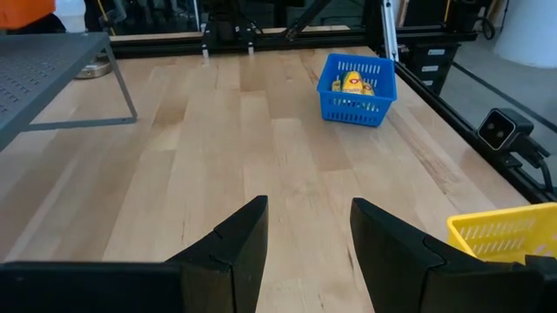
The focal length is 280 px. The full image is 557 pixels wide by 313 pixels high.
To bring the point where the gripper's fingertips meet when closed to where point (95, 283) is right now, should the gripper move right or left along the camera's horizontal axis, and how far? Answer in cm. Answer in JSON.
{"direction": "left", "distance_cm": 3.4}

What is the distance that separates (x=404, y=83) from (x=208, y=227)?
0.453 metres

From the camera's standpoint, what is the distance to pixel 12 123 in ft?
0.693

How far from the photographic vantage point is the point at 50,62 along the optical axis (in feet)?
0.977

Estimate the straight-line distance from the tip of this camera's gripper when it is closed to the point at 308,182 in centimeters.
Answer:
23.8

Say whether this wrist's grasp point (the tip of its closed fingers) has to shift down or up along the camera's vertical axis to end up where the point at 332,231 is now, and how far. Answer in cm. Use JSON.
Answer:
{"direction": "down", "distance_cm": 5.7}

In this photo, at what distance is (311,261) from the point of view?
267 millimetres

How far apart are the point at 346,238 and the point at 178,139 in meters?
0.278

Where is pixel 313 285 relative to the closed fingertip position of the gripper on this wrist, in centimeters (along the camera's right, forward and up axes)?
(1.9, 14.0, -9.4)

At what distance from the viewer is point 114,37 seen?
72.8 centimetres

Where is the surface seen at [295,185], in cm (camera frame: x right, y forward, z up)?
(1.8, 34.2, -3.3)

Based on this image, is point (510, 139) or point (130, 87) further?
point (130, 87)

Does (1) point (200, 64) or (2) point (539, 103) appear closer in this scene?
(1) point (200, 64)

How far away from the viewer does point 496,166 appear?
36.4 centimetres

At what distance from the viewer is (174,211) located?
0.317m

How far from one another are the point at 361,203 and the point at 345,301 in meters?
0.178

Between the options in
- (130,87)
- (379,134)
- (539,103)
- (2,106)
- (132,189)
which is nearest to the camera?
(2,106)

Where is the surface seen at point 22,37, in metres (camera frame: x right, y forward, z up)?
(-0.331, 0.358, 0.155)

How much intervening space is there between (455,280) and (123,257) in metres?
0.301

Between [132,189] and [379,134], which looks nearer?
[132,189]

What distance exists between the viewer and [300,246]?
27.9 centimetres

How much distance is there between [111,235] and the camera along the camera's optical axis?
29.5cm

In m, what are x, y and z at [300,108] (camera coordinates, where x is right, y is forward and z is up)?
(0.033, 0.476, 0.085)

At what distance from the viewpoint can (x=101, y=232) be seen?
297mm

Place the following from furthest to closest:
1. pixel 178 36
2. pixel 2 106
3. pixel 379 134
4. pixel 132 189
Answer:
1. pixel 178 36
2. pixel 379 134
3. pixel 132 189
4. pixel 2 106

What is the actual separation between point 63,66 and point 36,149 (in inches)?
7.78

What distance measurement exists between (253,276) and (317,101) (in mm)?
440
